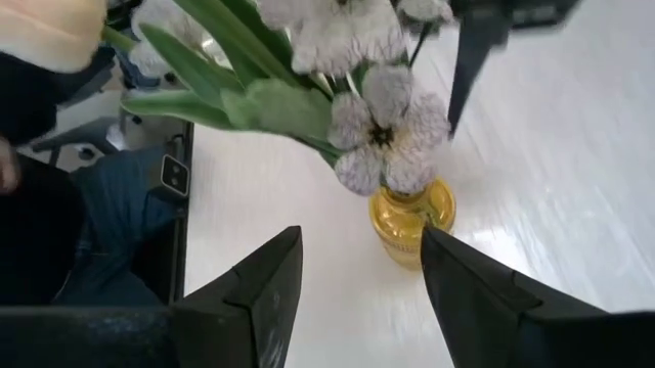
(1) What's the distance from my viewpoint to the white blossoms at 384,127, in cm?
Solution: approximately 9.3 cm
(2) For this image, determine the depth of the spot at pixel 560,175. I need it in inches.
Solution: approximately 12.4 in
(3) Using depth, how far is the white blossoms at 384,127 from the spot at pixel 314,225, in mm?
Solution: approximately 278 mm
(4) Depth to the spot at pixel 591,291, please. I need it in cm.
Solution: approximately 26.8 cm
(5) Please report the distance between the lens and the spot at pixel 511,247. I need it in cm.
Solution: approximately 29.9 cm
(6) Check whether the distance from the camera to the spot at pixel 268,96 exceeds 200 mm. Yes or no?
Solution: no
